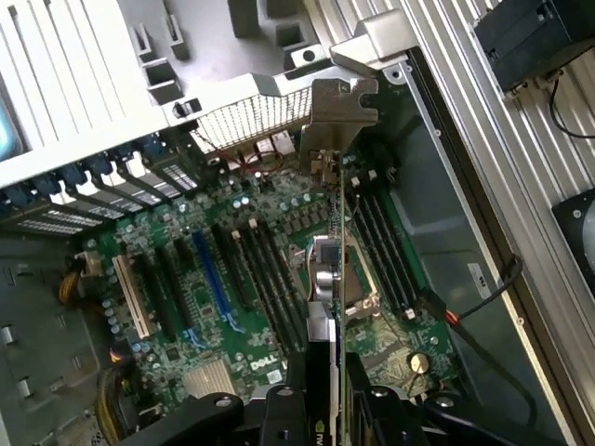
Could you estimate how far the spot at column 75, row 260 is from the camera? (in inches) Estimated at 12.9 inches.
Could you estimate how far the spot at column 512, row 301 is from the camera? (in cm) It's roughly 24.0 centimetres from the lens.
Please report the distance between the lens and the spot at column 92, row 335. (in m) Its depth is about 0.349 metres.
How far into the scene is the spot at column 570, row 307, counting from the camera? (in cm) Somewhere near 41.8 centimetres.
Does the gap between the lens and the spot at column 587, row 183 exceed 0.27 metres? yes
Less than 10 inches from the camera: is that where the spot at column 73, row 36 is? no
